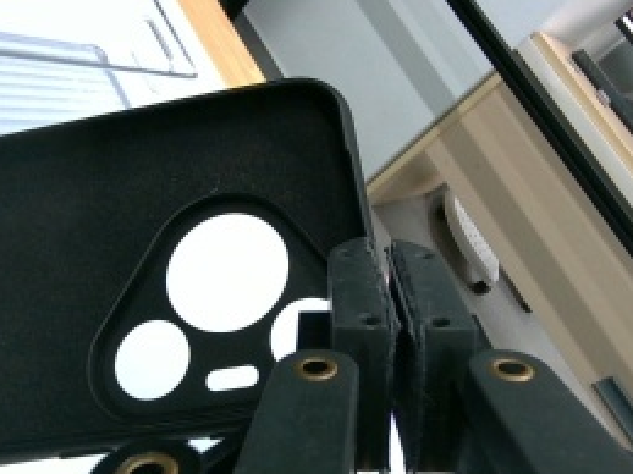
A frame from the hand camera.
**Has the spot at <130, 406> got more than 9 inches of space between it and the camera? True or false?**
False

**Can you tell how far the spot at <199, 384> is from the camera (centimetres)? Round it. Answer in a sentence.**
The range from the camera to the spot at <199, 384> is 10 centimetres.

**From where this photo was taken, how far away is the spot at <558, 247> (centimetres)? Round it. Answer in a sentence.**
The spot at <558, 247> has a depth from the camera of 135 centimetres.

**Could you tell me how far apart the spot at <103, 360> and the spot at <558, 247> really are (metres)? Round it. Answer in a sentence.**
In the real scene, the spot at <103, 360> and the spot at <558, 247> are separated by 1.42 metres, point to point.

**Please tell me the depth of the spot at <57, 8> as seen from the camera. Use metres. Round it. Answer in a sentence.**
From the viewpoint of this photo, the spot at <57, 8> is 0.42 metres away.

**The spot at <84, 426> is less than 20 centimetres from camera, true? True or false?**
True

